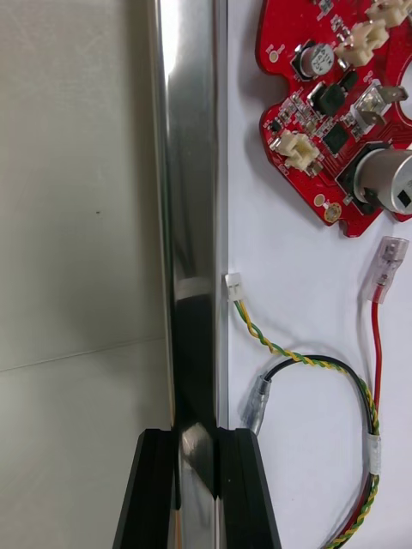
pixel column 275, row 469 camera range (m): 0.154
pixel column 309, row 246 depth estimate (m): 0.121
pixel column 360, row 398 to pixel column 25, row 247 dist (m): 0.148
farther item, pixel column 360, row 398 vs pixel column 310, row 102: pixel column 360, row 398
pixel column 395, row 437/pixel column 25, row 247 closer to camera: pixel column 25, row 247
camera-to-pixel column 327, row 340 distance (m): 0.136
